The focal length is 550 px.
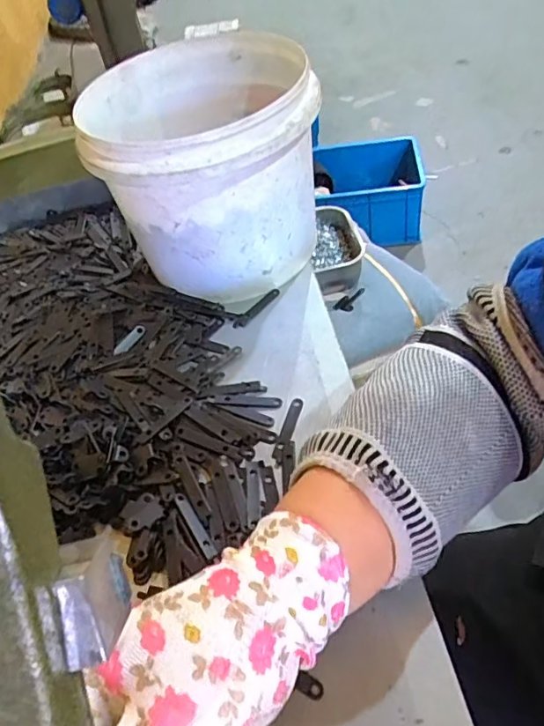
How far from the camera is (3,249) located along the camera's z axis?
573 millimetres

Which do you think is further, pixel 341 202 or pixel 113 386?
pixel 341 202

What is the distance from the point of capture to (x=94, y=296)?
0.493m

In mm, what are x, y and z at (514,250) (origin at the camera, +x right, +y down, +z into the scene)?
(765, -354, 1730)

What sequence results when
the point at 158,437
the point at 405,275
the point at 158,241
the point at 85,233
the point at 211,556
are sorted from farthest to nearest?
the point at 405,275
the point at 85,233
the point at 158,241
the point at 158,437
the point at 211,556

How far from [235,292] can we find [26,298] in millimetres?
197

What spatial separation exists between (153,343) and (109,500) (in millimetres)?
147

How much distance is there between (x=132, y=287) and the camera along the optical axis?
1.631ft

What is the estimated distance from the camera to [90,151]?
0.396 m

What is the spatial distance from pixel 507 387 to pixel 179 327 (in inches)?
10.63

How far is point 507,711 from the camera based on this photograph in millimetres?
394

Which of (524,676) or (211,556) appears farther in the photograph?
(524,676)

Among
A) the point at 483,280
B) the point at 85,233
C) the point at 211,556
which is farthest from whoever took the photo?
the point at 483,280

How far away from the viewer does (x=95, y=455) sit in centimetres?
37.2

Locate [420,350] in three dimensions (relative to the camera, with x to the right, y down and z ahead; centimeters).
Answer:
(8.4, -0.7, 31.1)

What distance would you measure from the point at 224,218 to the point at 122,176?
3.06 inches

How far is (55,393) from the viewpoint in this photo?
42.4 cm

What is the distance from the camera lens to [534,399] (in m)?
0.289

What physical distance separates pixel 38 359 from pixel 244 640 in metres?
0.324

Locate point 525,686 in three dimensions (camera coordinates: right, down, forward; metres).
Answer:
(0.183, 0.234, 0.397)

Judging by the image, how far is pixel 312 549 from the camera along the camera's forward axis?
9.05 inches

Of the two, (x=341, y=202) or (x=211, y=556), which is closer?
(x=211, y=556)

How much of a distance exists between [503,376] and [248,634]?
0.613ft
